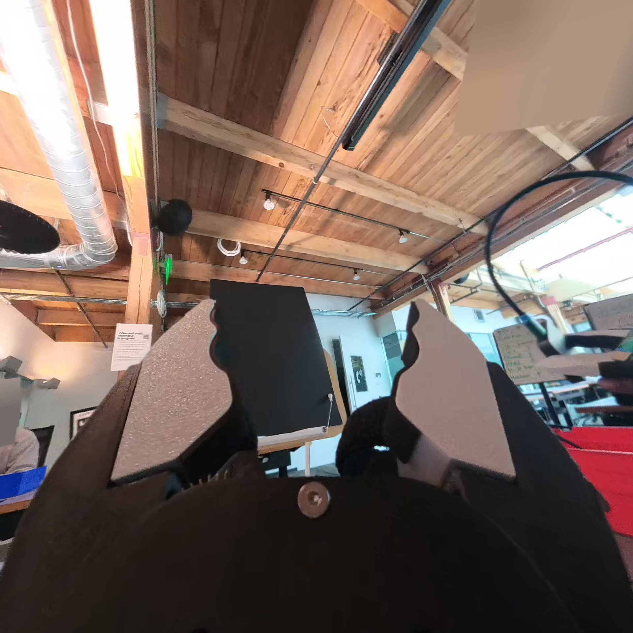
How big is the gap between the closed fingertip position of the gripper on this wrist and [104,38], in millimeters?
2173

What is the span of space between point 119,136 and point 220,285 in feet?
6.34

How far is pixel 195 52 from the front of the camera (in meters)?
1.93

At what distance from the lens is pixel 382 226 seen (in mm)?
4133

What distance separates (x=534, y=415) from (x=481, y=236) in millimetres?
5302

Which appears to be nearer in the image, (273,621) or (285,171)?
(273,621)

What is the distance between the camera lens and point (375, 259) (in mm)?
4551

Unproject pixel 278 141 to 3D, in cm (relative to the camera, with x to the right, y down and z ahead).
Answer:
(-37.0, -171.1, 260.3)

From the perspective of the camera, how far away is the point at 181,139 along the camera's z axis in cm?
249.6

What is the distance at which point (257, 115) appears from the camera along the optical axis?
238.7 centimetres

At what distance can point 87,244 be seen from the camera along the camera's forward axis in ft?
8.20

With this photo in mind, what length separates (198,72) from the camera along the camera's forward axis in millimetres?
2036

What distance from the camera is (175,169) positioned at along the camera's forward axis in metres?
2.78

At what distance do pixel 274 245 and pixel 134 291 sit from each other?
1.80m

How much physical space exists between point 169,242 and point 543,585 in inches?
176.80

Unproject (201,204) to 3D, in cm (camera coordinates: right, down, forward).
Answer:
(-141.7, -137.3, 326.6)

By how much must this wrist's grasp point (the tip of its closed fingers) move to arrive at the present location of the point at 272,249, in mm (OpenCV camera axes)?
(-723, -1091, 4193)

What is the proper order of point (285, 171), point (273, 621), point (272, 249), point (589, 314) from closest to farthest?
point (273, 621), point (589, 314), point (285, 171), point (272, 249)

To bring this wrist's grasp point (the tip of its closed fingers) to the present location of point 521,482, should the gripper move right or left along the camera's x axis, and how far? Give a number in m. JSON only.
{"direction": "right", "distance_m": 0.043}

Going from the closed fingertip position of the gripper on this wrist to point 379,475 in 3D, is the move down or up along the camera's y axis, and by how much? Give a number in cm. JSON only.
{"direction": "down", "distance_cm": 4.2}

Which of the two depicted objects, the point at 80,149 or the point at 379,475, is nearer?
the point at 379,475

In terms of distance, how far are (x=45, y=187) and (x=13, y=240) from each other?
206.9 centimetres

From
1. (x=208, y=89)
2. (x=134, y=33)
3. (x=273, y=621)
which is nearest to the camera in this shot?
(x=273, y=621)

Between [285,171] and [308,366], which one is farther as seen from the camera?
[285,171]

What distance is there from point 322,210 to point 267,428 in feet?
11.50

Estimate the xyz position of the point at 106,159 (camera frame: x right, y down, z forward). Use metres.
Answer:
(-1.977, -1.477, 2.503)

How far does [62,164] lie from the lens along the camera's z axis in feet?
5.67
